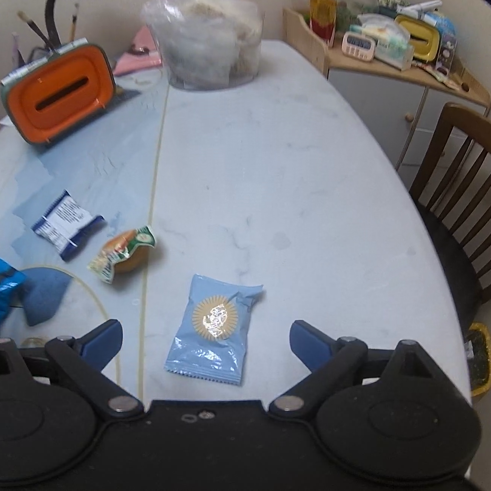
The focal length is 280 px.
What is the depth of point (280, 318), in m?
0.225
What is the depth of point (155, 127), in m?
0.393
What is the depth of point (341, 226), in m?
0.264
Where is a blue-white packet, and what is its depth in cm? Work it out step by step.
Pixel: (208, 348)
Opposite edges: (201, 378), (224, 282)
Span in pixels = √((224 - 201)² + (378 - 282)²) = 99 px
True span ≈ 7.9 cm
Distance from the camera = focal length × true span / span in pixels = 280 × 7.9 / 99 = 22.3 cm
